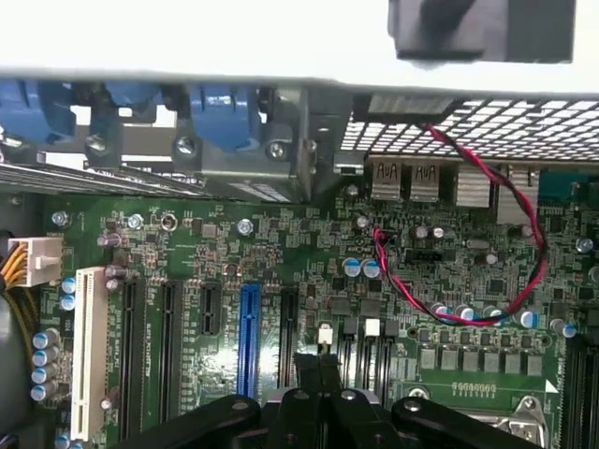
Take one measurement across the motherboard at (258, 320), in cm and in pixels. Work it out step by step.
Actual size ≈ 28.1 cm
Endpoints: (40, 320), (578, 320)
Apparent size = 578 - 40 = 538 px
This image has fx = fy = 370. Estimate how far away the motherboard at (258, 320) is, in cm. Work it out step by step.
Distance = focal length * actual size / apparent size = 370 * 28.1 / 538 = 19.3 cm
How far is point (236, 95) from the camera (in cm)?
6.6
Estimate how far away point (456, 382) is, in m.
0.19
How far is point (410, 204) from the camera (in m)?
0.19
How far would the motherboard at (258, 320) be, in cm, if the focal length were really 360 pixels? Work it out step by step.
Distance = focal length * actual size / apparent size = 360 * 28.1 / 538 = 18.8 cm
